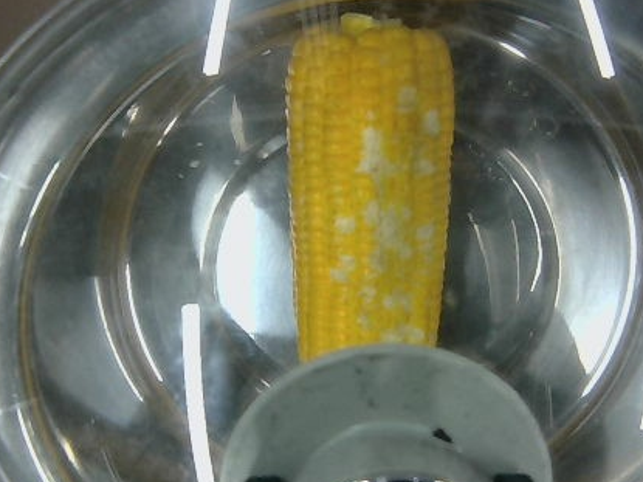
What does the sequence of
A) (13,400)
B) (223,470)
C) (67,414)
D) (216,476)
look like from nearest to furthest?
(223,470) < (13,400) < (67,414) < (216,476)

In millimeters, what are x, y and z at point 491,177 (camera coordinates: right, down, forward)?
(63, -23, 266)

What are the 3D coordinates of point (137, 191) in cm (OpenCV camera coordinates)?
(-6.0, -1.6, 23.4)

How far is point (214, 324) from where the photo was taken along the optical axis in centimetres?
28.2

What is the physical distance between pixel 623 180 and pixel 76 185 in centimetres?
17.5

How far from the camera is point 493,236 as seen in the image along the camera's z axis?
0.274 metres

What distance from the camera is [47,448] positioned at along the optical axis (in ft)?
0.673

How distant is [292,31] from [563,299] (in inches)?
5.76

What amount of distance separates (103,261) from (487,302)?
0.145 meters

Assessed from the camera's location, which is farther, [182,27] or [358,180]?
[358,180]

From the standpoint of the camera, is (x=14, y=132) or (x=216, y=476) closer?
(x=14, y=132)

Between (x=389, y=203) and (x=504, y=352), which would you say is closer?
(x=389, y=203)

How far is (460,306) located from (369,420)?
14.8 cm

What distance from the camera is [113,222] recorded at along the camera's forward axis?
234mm

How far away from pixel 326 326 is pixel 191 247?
0.231ft

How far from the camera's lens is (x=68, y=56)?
0.166 meters

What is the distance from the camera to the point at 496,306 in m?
0.281

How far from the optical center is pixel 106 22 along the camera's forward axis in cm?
16.5

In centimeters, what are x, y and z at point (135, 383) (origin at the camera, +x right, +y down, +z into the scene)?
(-6.9, 5.3, 26.6)

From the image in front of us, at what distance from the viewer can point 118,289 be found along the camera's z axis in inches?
10.04

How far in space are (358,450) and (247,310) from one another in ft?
0.509

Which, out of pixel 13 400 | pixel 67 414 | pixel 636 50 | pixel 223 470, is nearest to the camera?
pixel 223 470

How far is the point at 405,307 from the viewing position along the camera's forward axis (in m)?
0.223
